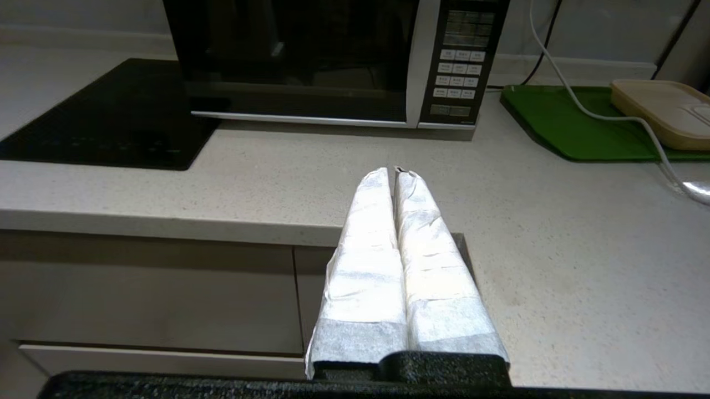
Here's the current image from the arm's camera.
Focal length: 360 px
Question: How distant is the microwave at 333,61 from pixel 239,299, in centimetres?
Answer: 41.5

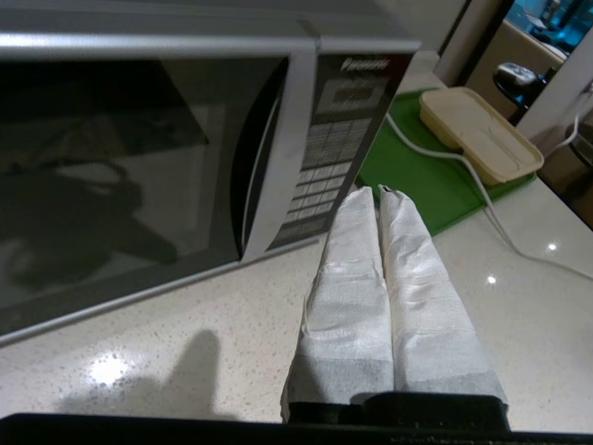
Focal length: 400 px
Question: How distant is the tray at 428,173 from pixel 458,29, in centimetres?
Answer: 48.8

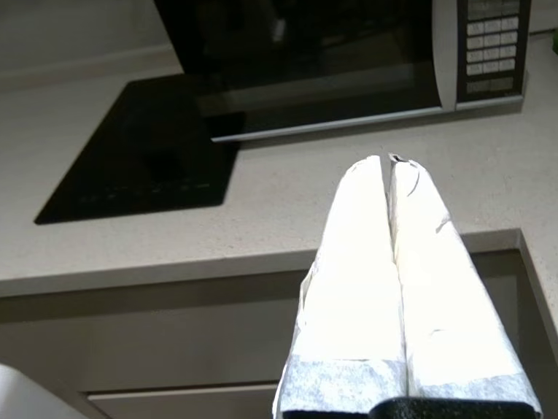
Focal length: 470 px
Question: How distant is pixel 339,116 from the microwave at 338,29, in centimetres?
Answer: 13.6

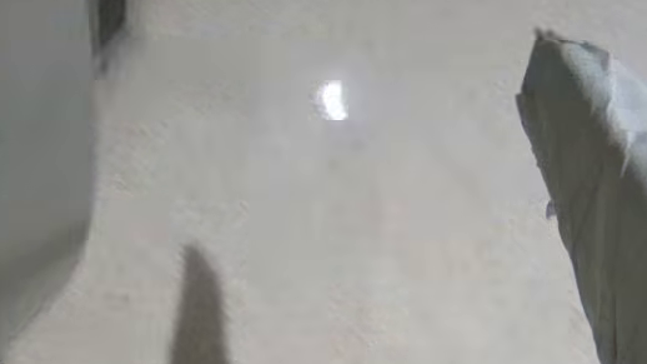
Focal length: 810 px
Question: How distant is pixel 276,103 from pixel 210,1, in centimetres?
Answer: 6.3

